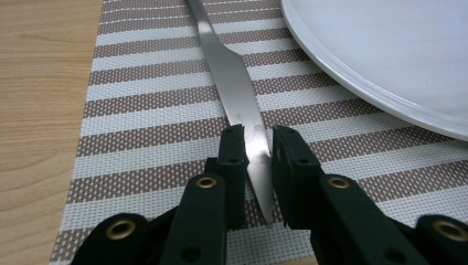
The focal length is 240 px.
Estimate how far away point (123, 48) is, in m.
0.151
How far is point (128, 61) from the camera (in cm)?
14.5
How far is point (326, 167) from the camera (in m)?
0.113
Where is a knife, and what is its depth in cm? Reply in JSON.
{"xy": [234, 88], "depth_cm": 13.3}
